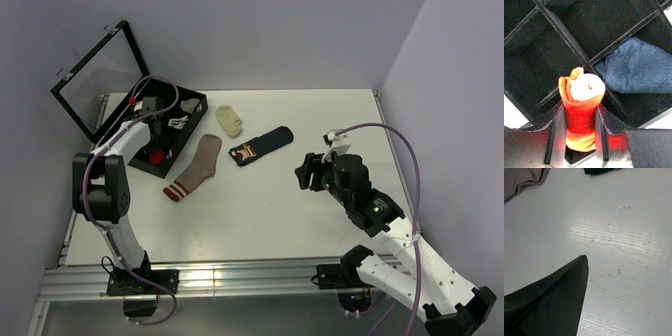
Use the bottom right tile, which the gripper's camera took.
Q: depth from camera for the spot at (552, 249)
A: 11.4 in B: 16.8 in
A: B
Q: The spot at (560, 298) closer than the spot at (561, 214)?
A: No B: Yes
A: B
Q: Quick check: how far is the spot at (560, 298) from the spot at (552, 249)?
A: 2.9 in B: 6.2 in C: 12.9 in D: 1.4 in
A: C
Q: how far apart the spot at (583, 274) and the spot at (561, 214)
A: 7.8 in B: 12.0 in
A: B
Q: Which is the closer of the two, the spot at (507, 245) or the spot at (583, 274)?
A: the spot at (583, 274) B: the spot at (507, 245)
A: A
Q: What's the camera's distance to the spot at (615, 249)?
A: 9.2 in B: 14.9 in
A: B
